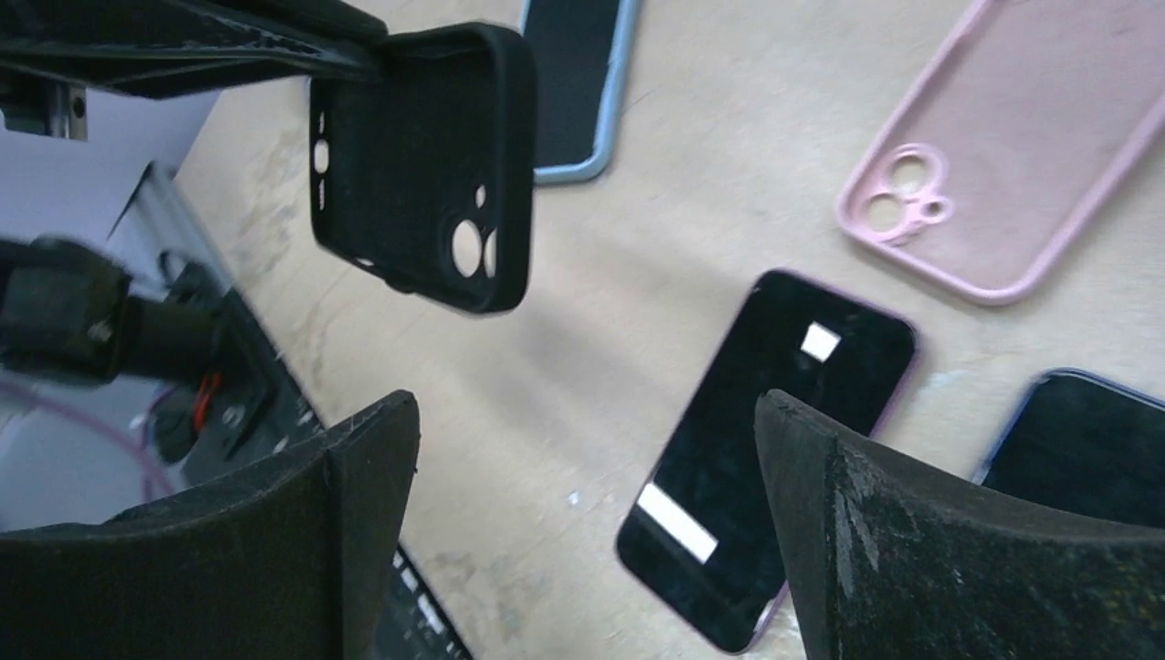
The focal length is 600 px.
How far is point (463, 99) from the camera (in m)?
0.16
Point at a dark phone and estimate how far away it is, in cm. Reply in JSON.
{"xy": [1077, 457], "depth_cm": 18.7}
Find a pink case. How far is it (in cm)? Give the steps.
Position in the image: (1029, 117)
Endpoints: (930, 64), (1109, 191)
Size in the image = √((1109 − 930)² + (191 − 64)²) = 219 px
Physical size ≈ 8.0 cm
Distance from the camera = focal length × physical size ÷ size in the image = 600 × 8.0 ÷ 219 = 21.9 cm
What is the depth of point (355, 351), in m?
0.40
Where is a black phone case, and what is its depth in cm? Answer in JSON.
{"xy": [422, 134], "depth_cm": 18.3}
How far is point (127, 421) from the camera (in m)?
0.53
